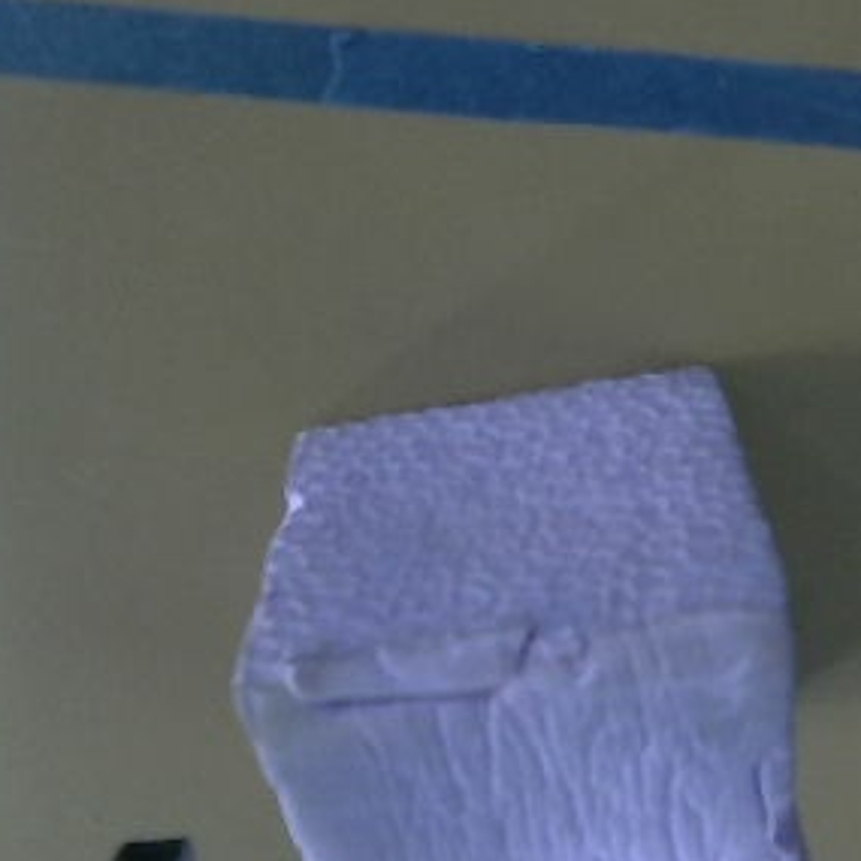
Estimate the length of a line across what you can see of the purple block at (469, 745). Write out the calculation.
Real span ≈ 5.5 cm
Endpoints: (267, 771), (789, 705)
Span in pixels = √((789 - 267)² + (771 - 705)²) = 526 px
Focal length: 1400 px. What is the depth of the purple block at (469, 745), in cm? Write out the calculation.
Distance = focal length × real span / span in pixels = 1400 × 5.5 / 526 = 14.6 cm
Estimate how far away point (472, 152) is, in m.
0.179
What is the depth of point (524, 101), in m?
0.176
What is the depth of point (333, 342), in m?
0.190
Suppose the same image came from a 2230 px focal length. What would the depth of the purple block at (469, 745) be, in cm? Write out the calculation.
Distance = focal length × real span / span in pixels = 2230 × 5.5 / 526 = 23.3 cm
